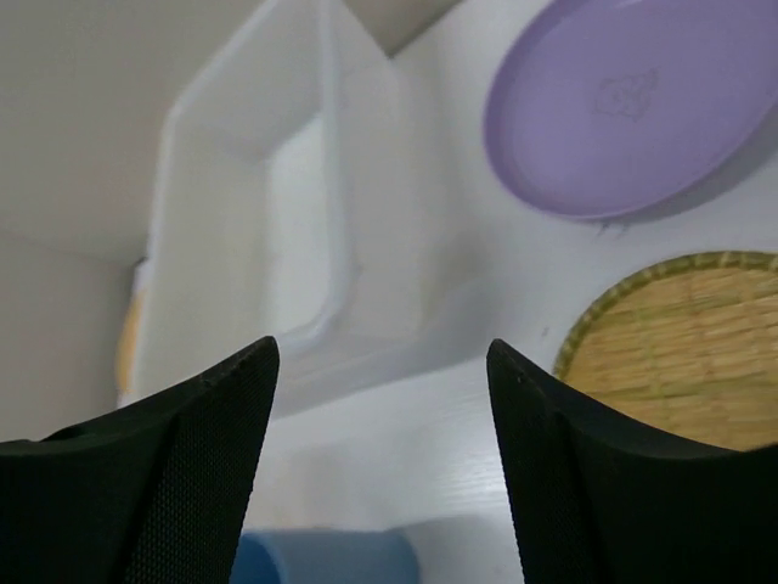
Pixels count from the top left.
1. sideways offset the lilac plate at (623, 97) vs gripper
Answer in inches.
right: 6.4
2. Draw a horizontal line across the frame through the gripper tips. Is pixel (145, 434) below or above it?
below
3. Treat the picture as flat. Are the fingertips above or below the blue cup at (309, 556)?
above
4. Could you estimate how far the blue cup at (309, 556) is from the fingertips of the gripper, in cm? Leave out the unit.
19.9
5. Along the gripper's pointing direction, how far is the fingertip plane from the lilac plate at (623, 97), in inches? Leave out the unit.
9.5
